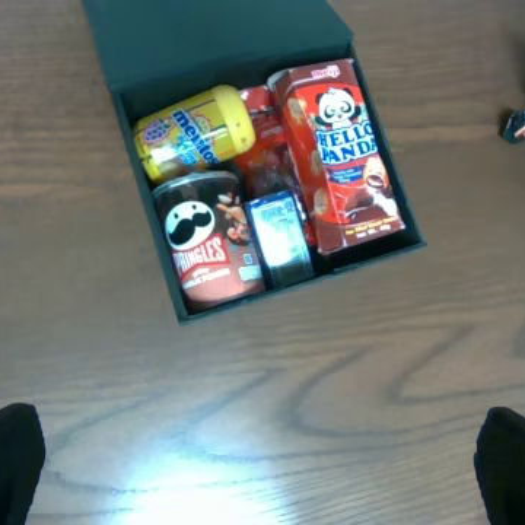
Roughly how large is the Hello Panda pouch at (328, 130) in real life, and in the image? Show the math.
True span ≈ 13.9 cm
Opposite edges: (309, 65), (362, 242)
Apparent span = √((362 − 309)² + (242 − 65)²) = 185 px
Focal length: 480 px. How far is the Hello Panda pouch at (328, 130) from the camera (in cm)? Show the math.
Depth = focal length × true span / apparent span = 480 × 13.9 / 185 = 36.1 cm
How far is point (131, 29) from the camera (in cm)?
38.4
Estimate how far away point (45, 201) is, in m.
0.406
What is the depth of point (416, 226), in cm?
37.3
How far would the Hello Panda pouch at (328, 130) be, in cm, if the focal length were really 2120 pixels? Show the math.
Depth = focal length × true span / apparent span = 2120 × 13.9 / 185 = 159.3 cm
